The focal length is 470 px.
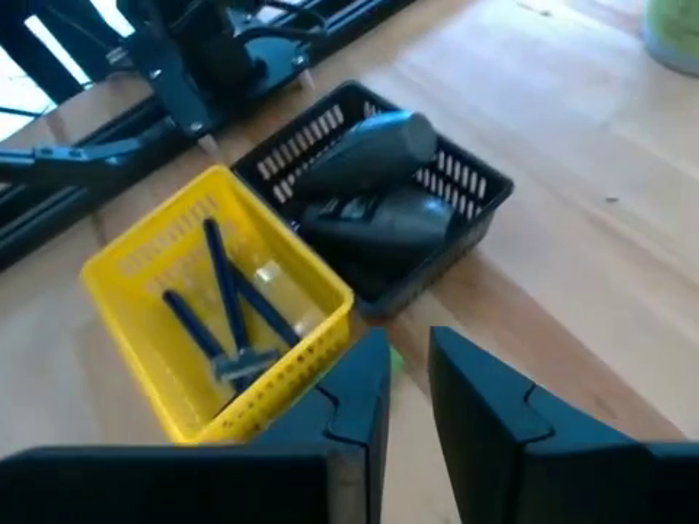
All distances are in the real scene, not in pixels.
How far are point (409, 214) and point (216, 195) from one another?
0.452ft

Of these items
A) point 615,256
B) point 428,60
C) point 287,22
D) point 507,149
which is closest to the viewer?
point 615,256

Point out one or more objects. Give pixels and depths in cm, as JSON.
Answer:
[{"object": "yellow tray", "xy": [208, 315], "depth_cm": 32.7}, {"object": "black basket", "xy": [382, 197], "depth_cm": 29.3}]

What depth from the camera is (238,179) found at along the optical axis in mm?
311

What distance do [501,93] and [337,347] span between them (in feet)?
0.80

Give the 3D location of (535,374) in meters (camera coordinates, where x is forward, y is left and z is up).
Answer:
(0.256, -0.103, -0.062)

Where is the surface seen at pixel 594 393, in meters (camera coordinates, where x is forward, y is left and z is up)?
(0.242, -0.130, -0.070)

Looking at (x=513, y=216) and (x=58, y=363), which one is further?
(x=58, y=363)

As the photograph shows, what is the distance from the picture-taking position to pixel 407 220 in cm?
27.8

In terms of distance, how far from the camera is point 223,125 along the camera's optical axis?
16.20 inches

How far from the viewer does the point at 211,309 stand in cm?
33.0

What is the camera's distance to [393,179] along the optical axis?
0.29 m

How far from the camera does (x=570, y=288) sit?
0.28 meters

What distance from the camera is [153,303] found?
0.33 metres

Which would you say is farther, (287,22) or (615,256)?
(287,22)

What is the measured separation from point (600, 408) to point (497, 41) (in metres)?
0.32

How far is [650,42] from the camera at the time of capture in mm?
343

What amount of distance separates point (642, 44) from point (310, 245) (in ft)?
1.00
